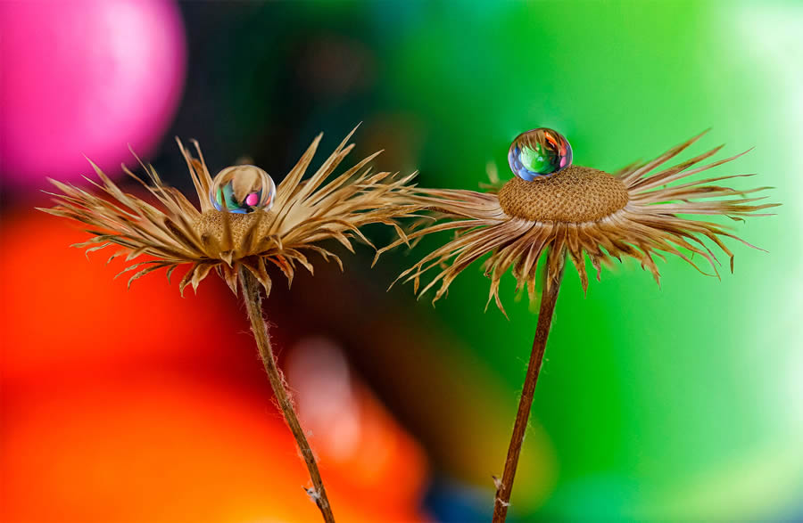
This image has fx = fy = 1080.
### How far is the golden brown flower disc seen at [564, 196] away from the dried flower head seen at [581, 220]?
0.2 cm

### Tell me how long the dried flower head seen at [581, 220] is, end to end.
2.5 cm

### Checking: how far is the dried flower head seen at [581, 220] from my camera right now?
6.6 cm

